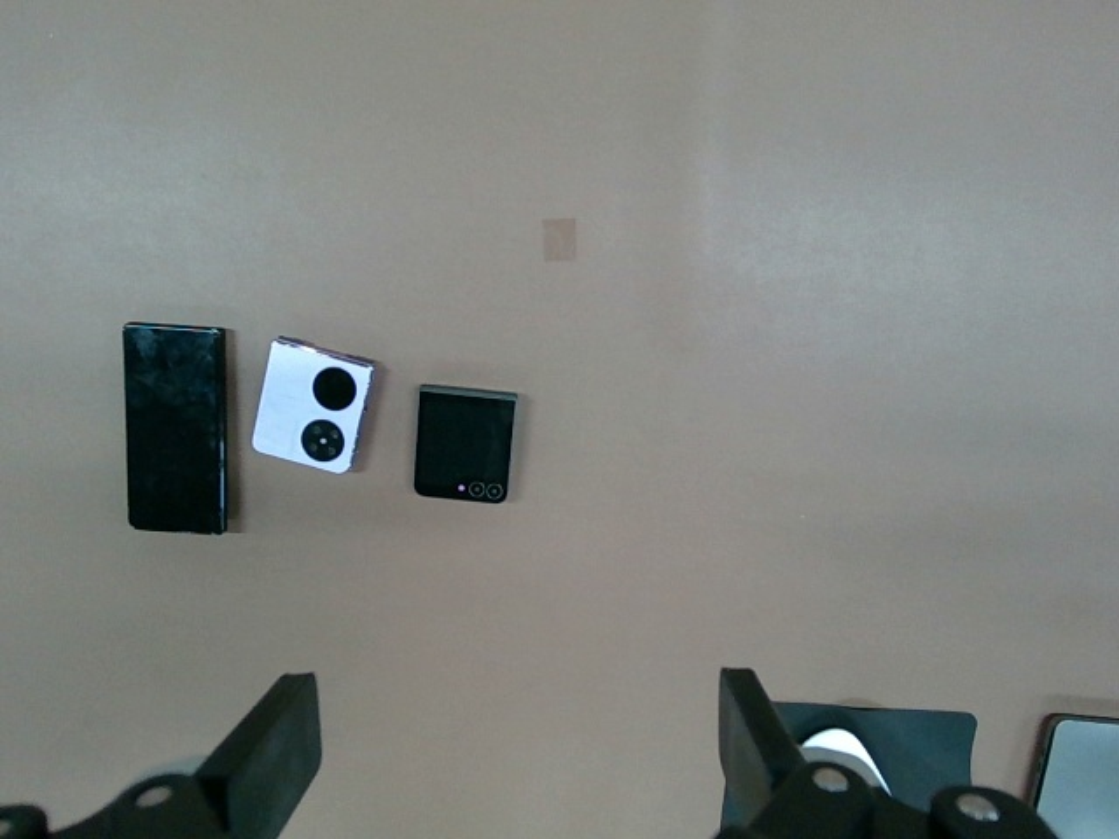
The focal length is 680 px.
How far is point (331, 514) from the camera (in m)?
0.526
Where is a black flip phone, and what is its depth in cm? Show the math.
Pixel: (172, 362)
Edge pixels: (173, 325), (176, 529)
Span in pixels = sqrt((176 - 173)**2 + (529 - 325)**2) = 204 px
Actual span ~ 15.6 cm
Depth = focal length * actual span / span in pixels = 680 * 15.6 / 204 = 52.0 cm
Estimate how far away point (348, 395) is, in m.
0.492
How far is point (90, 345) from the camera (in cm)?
50.0
